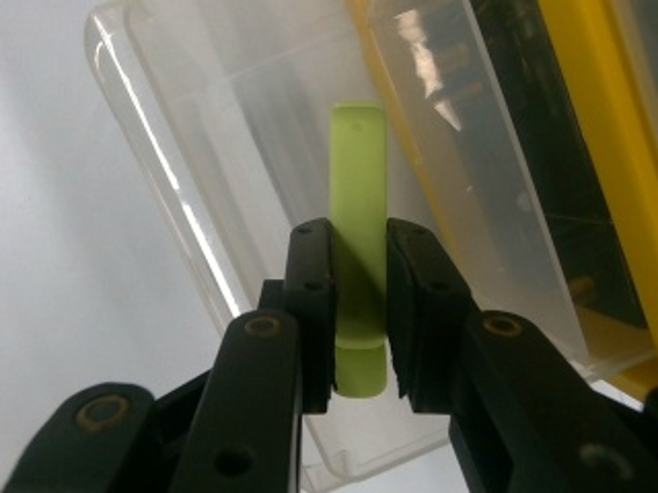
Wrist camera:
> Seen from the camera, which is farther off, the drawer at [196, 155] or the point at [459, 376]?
the drawer at [196, 155]
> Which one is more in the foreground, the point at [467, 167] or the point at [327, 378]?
the point at [327, 378]
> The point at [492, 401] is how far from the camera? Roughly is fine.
0.06 meters
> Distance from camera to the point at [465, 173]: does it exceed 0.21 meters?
no
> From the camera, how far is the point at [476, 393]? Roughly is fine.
0.07 meters
